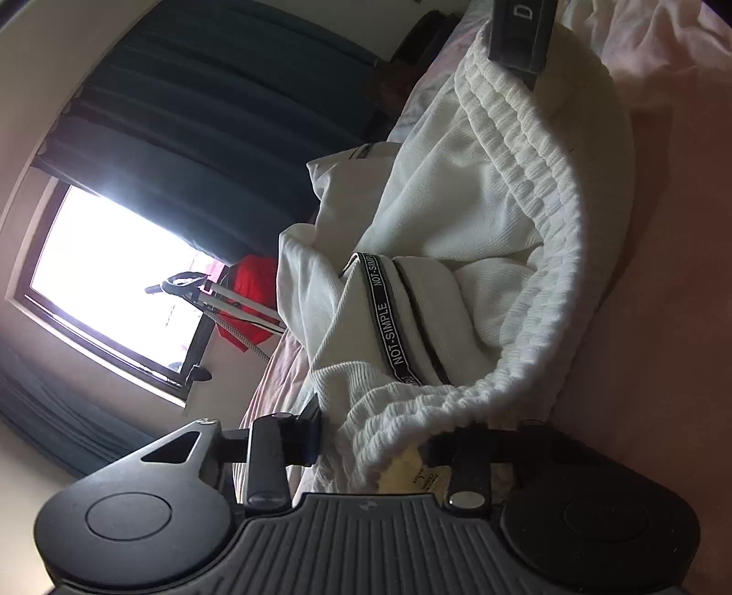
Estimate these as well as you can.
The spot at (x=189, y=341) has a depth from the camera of 1.74 m.
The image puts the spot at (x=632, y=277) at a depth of 0.10 m.
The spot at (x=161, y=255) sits 1.61 m from the camera.
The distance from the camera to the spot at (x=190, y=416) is 1.63 m.
